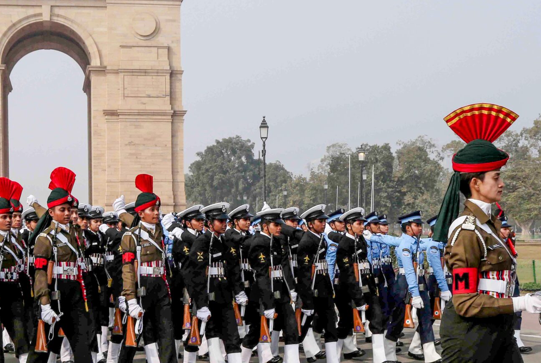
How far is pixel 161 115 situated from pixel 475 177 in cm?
3233

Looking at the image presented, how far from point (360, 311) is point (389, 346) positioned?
1337mm

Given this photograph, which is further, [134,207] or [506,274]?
[134,207]

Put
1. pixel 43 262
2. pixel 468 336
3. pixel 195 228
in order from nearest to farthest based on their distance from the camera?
pixel 468 336 → pixel 43 262 → pixel 195 228

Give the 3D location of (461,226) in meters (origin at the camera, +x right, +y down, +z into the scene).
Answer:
(1.11, 0.26, 5.00)

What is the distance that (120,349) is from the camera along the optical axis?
9.36 meters

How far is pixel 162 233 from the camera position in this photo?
29.0 ft

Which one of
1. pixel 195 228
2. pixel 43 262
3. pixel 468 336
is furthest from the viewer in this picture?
pixel 195 228

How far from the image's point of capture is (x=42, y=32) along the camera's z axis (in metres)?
38.8

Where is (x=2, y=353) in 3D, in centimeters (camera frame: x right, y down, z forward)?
(-240, 154, 757)

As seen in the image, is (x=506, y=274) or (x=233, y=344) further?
(x=233, y=344)

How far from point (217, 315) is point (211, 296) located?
0.74 ft

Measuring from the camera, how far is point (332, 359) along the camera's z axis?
10.1 m

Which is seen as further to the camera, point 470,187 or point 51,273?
point 51,273

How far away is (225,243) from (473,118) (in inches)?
203

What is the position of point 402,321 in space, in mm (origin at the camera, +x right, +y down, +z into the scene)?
(1724, 1834, 11191)

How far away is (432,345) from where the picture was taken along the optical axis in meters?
10.7

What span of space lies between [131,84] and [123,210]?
26937 millimetres

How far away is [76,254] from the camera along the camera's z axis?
28.1ft

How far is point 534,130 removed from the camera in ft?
239

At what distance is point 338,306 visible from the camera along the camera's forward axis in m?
10.9

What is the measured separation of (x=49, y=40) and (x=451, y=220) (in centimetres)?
3798

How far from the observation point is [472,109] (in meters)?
5.18
